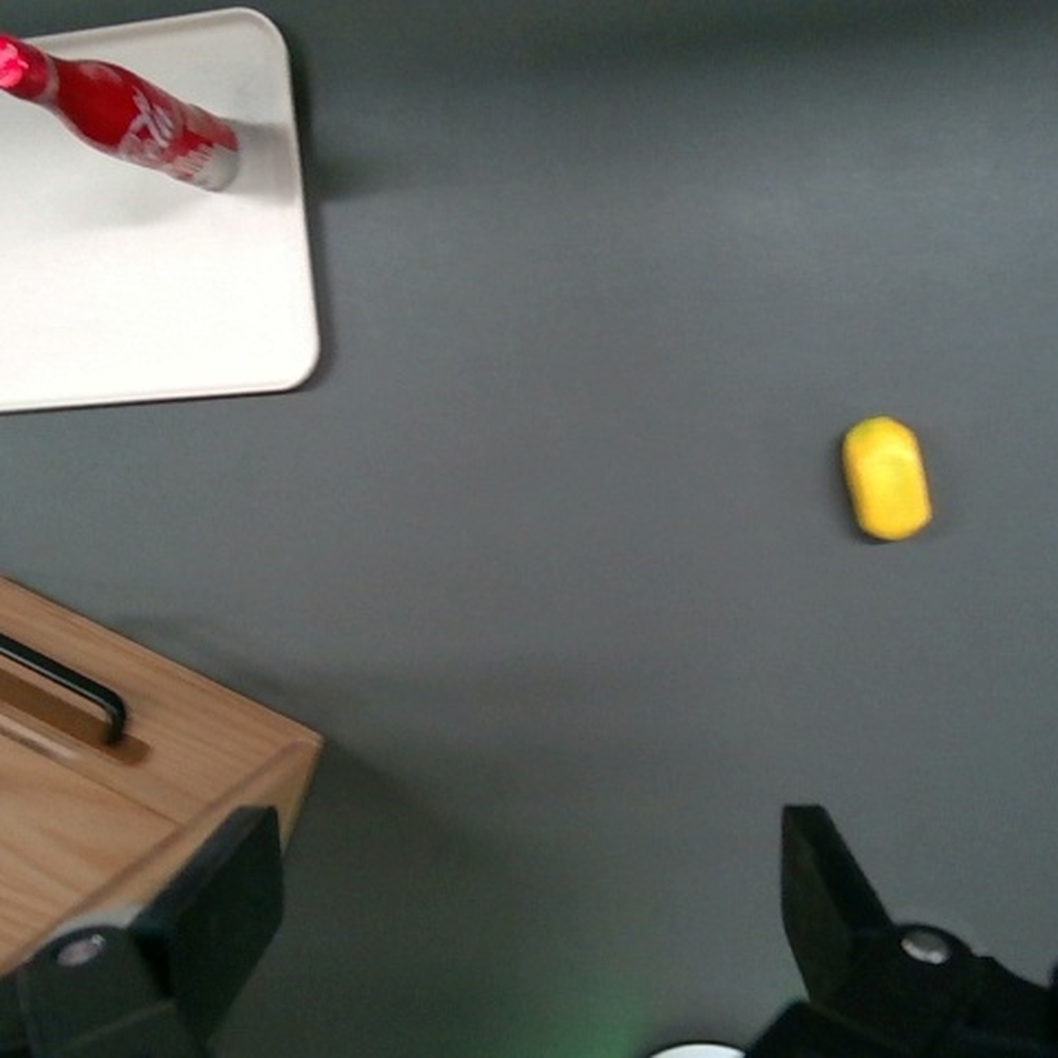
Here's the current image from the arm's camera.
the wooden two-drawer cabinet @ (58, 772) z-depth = 51.8 cm
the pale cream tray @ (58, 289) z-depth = 65.5 cm
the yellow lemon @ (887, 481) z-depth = 54.6 cm
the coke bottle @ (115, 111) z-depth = 49.7 cm
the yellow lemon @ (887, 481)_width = 5.0 cm
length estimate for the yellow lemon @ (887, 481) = 8.5 cm
